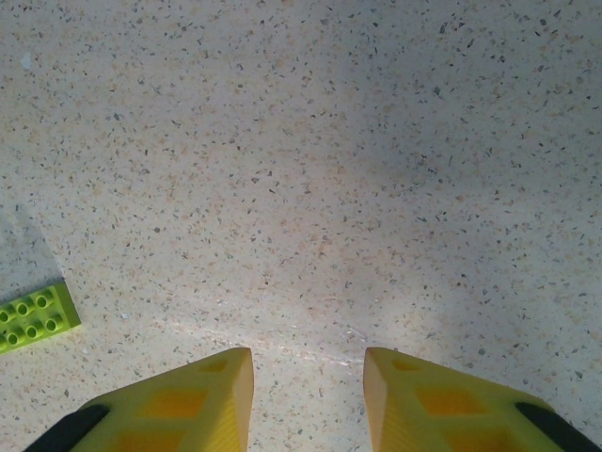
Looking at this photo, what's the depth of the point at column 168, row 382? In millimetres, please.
71mm

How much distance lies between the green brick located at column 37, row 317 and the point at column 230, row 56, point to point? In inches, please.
8.2in

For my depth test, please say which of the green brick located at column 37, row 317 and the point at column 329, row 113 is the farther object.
The green brick located at column 37, row 317

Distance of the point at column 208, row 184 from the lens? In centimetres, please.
22.1cm

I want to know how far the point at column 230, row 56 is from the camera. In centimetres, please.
21.1cm

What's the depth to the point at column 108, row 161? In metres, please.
0.231m

